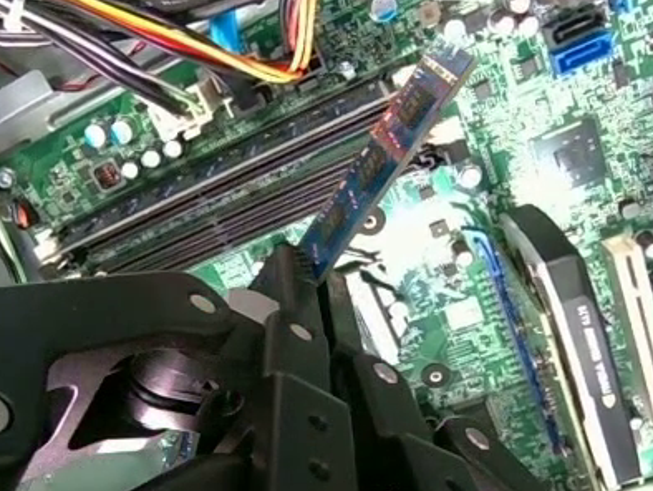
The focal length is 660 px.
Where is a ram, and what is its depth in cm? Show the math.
Pixel: (386, 145)
Opposite edges: (313, 263), (453, 50)
Size in the image = sqrt((453 - 313)^2 + (263 - 50)^2) = 255 px
Physical size: about 5.8 cm
Distance = focal length * physical size / size in the image = 660 * 5.8 / 255 = 15.0 cm
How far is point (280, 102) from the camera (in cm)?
22.8
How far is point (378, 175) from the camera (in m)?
0.16
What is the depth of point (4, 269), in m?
0.28
